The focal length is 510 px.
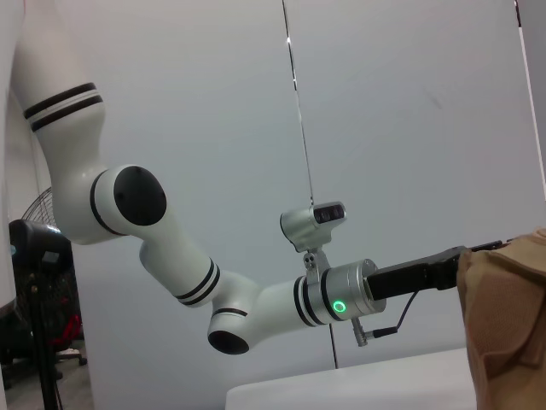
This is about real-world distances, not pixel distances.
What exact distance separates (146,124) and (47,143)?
364 mm

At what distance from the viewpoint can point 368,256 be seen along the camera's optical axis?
2.932 feet

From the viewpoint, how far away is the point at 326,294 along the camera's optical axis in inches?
22.92

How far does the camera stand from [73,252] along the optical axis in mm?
834

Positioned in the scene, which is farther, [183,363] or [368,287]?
[183,363]

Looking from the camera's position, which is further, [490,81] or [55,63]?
[490,81]

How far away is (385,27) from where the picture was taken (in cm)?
89.7

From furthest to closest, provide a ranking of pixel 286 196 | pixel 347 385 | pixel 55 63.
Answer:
pixel 286 196
pixel 347 385
pixel 55 63

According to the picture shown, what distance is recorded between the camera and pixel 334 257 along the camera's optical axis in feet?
2.928

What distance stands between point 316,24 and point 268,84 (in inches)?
5.20

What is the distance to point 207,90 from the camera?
87.8 cm

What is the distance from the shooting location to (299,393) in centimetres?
76.3

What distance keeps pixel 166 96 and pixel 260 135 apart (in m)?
0.170

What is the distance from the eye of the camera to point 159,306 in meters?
0.842

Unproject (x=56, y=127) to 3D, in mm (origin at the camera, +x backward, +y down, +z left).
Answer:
(-506, -76, 216)

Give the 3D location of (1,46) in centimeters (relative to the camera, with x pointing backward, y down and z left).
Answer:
(-44.7, -13.7, 23.8)

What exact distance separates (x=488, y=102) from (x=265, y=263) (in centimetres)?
47.5

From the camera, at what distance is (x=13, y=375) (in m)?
3.616

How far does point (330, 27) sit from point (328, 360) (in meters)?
0.566

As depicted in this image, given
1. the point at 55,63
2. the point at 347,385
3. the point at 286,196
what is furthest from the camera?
the point at 286,196

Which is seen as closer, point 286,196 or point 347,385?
point 347,385

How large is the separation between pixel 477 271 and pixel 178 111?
594 mm

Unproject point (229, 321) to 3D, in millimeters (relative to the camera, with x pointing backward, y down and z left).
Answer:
(-614, 137, 58)
